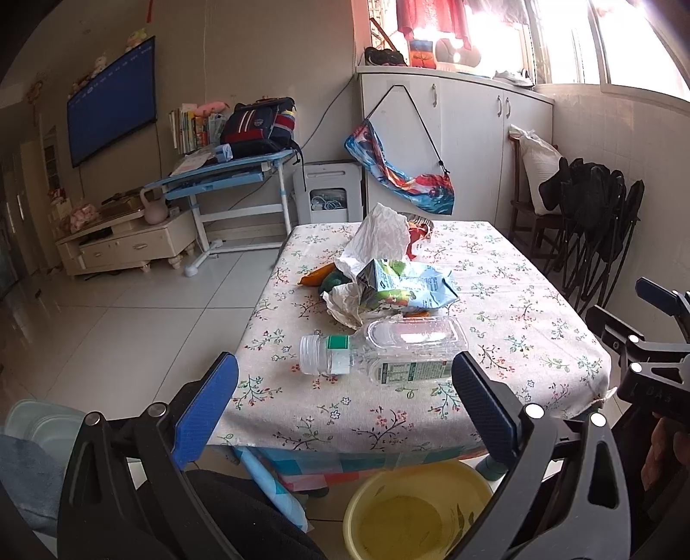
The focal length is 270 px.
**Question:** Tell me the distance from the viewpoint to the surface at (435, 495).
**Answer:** It's roughly 0.369m from the lens.

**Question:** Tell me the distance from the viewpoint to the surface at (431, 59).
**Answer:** It's roughly 1.168m from the lens.

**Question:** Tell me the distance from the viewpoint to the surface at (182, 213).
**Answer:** It's roughly 1.410m from the lens.

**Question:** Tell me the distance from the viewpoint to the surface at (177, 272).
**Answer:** It's roughly 1.422m from the lens.

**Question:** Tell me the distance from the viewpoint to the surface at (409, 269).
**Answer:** It's roughly 0.322m from the lens.

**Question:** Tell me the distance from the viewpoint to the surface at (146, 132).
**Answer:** It's roughly 1.281m from the lens.

